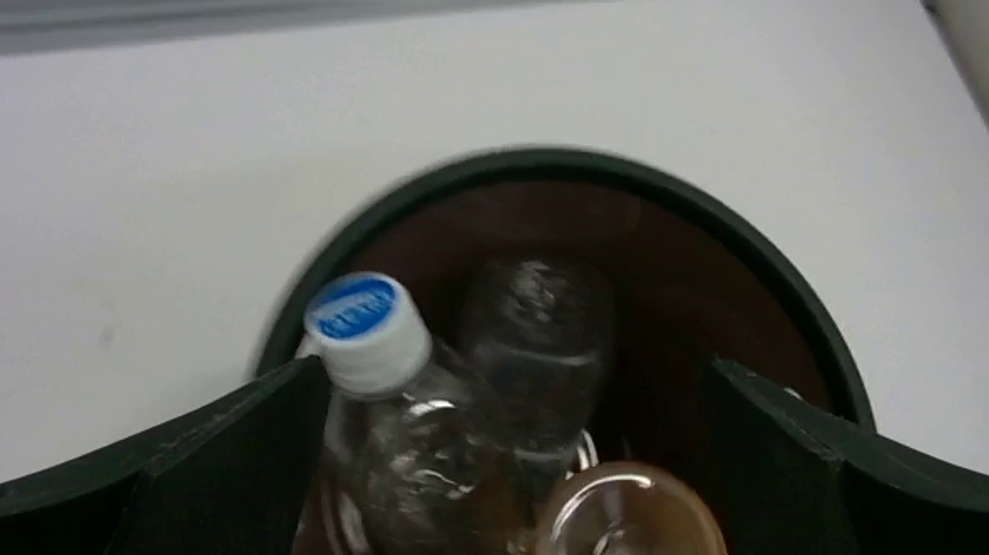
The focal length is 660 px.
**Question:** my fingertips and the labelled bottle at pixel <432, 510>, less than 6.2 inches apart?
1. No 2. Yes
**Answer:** 2.

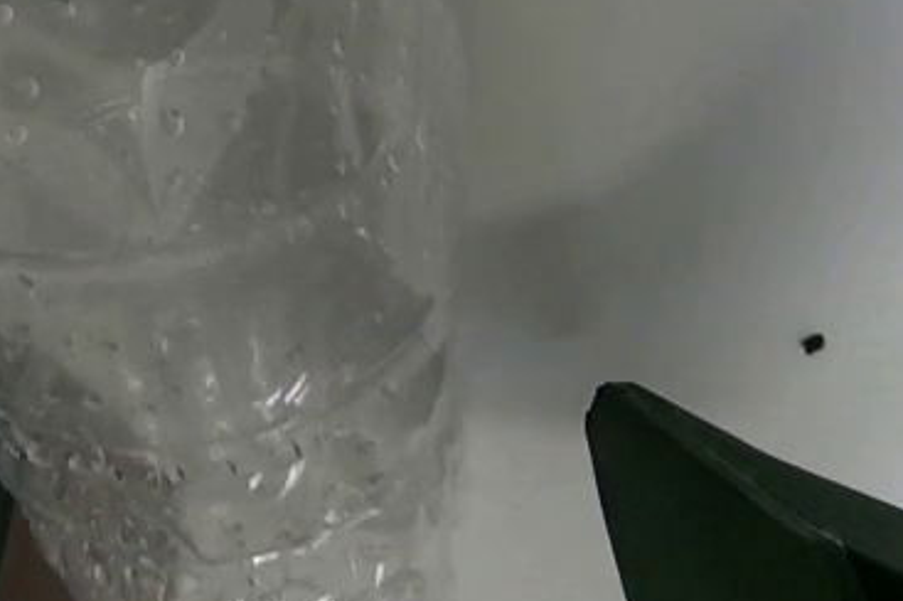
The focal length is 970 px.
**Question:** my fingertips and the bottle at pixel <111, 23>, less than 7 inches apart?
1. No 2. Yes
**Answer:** 2.

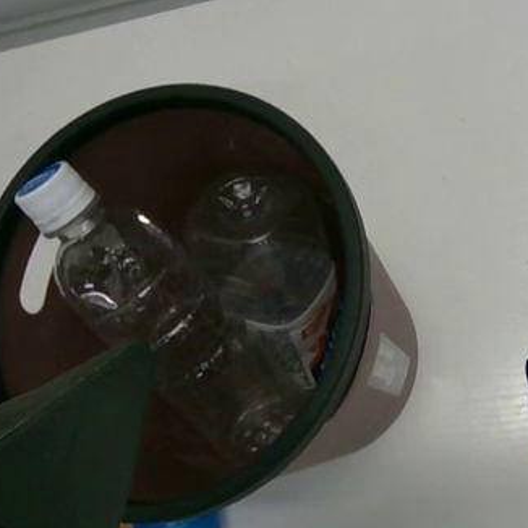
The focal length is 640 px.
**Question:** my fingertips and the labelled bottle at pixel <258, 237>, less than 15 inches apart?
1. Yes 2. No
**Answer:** 1.

